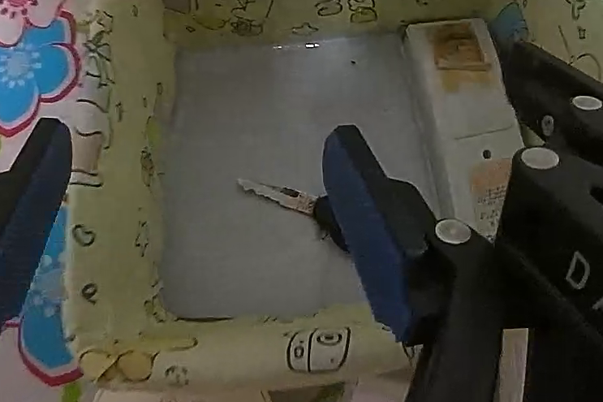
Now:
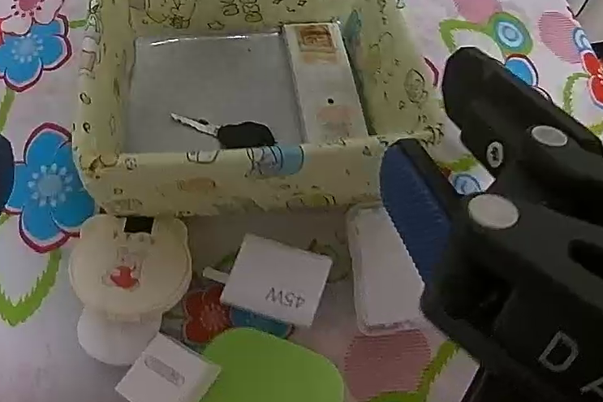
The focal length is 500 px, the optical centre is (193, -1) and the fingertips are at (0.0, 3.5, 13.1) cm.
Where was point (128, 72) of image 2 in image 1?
[168, 115]
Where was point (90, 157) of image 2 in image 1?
[99, 361]
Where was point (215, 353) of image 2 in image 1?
out of view
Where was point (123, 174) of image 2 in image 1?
[163, 382]
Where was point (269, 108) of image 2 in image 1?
[391, 158]
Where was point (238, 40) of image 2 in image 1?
[335, 48]
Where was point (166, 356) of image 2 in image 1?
out of view
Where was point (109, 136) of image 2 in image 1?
[137, 258]
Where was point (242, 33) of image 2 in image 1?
[342, 38]
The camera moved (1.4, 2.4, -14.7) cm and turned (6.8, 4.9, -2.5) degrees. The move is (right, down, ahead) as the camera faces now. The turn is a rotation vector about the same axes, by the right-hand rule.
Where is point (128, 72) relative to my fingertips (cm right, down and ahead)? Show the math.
In image 1: (168, 115)
Lens distortion: small
With the camera's turn undone = (168, 115) rotated by (-6.8, -4.9, 2.5) degrees = (117, 179)
Parallax in y = 179 - 72 = 107 px
Pixels from centre = 179 - (-1) = 180 px
Depth = (focal length · move down - pixels from centre · move ahead) / parallax = (500 · 2.4 - 180 · (-14.7)) / 107 = (1200 - (-2646)) / 107 = 3846 / 107 = 35.9 cm
Right of the camera = (x - centre x) · depth / focal length = (128 - 193) · 35.9 / 500 = -4.7 cm
Down from the camera = (y - centre y) · depth / focal length = (72 - (-1)) · 35.9 / 500 = 5.2 cm
Offset = (right, down, depth) - fingertips = (-4.7, 5.2, 35.9) - (0.0, 3.5, 13.1) = (-4.7, 1.7, 22.8) cm
Between the fingers? no
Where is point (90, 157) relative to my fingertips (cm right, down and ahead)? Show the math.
In image 1: (99, 361)
Lens distortion: too large to triangulate
Depth by eye ≈ 23.4 cm
Right of the camera ≈ -5.1 cm
Down from the camera ≈ 7.8 cm
Offset = (right, down, depth) - fingertips = (-5.1, 7.8, 23.4) - (0.0, 3.5, 13.1) = (-5.1, 4.3, 10.3) cm
Between the fingers? no
